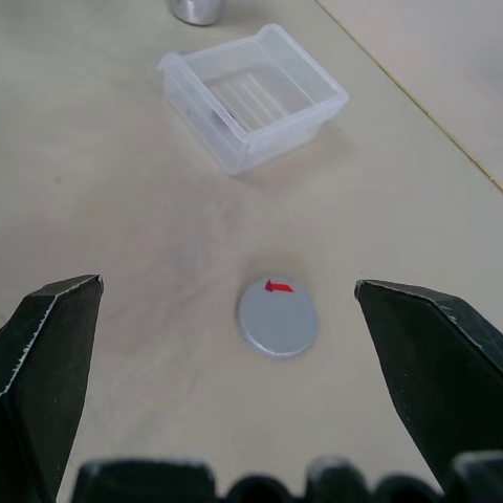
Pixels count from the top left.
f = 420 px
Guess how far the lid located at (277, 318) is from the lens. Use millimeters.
roughly 251 millimeters
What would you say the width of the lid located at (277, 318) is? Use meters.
roughly 0.050 meters
